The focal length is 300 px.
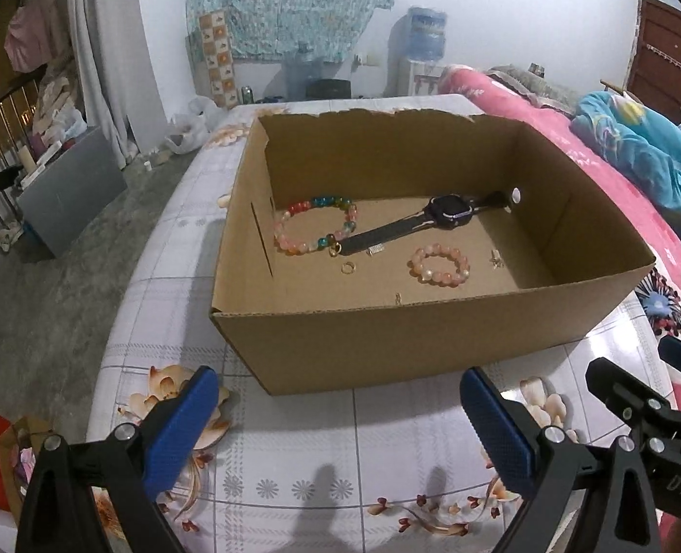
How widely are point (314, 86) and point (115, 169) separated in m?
1.23

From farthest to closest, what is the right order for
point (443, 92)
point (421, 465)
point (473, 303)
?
1. point (443, 92)
2. point (421, 465)
3. point (473, 303)

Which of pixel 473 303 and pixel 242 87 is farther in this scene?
pixel 242 87

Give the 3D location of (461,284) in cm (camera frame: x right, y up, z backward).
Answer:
(11.0, -0.7, -25.6)

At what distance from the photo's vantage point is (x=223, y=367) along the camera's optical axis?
212mm

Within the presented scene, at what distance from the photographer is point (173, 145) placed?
1.33 m

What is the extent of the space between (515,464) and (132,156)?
2079 millimetres

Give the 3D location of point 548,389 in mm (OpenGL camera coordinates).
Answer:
(173, -92, -190)

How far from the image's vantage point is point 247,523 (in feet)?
0.46

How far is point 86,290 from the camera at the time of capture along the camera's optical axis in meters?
0.84

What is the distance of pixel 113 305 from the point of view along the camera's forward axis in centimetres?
80.1

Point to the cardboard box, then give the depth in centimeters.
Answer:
(414, 346), 14.7 centimeters

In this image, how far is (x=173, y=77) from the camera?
131.7 centimetres

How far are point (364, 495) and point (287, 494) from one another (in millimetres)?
50

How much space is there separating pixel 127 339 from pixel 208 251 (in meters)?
0.12

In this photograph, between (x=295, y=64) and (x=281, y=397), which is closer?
(x=281, y=397)

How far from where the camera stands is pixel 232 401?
0.20m

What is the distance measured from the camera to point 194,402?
0.08 m
